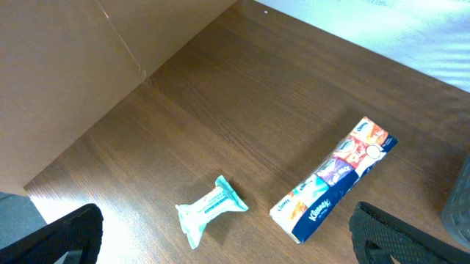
Prompt: Which side of the teal wipes packet near column 221, row 201 needs a block so the long tissue pack near column 302, row 209 can't slide sideways into it, left or right, from the camera's view?
Response: right

Prompt: From the camera, which is not to the right of the other, the teal wipes packet near column 221, row 201 or the long tissue pack near column 302, row 209?
Response: the teal wipes packet

